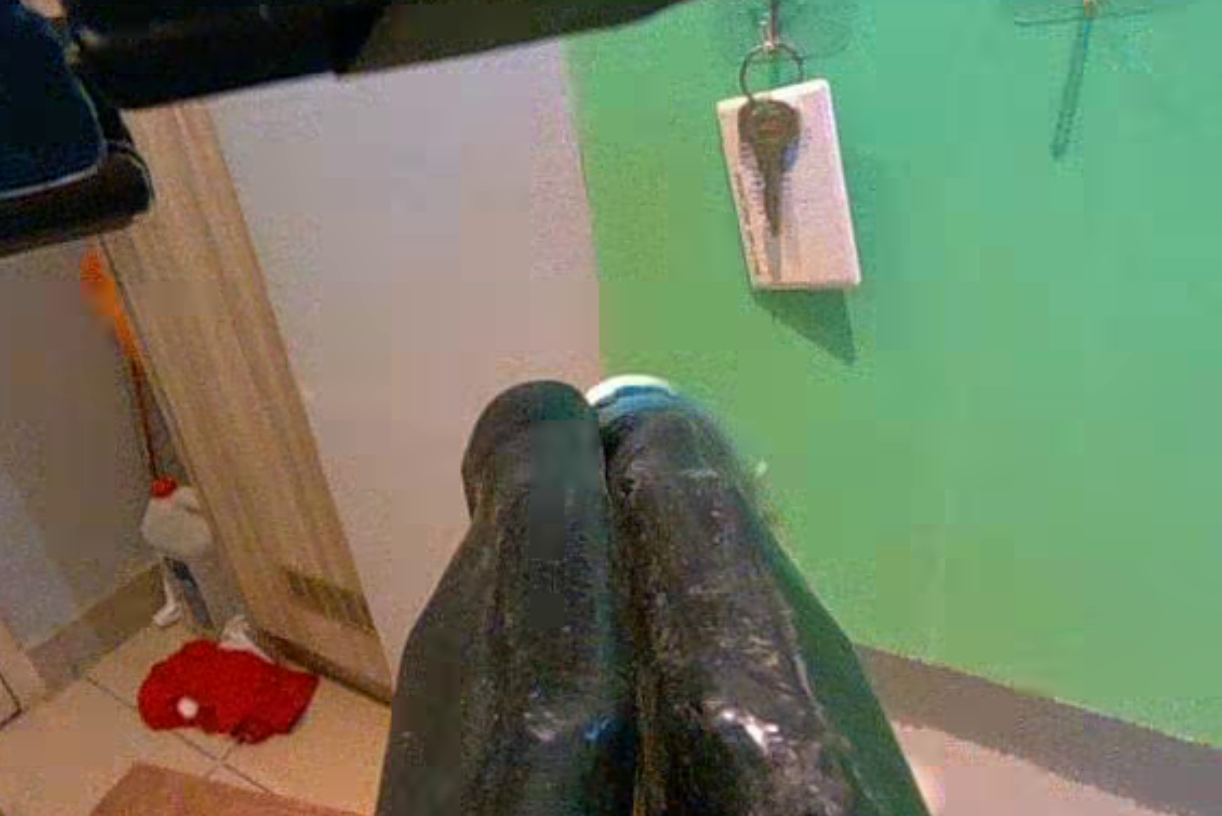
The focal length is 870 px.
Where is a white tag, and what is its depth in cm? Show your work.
Pixel: (812, 256)
Edge pixels: (734, 201), (843, 182)
Size in pixels = sqrt((843 - 734)**2 + (201 - 182)**2) = 111 px
Real size ~ 4.5 cm
Depth = focal length * real size / size in pixels = 870 * 4.5 / 111 = 35.3 cm
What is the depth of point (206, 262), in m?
0.876
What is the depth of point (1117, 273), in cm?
29.7
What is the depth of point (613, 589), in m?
0.064
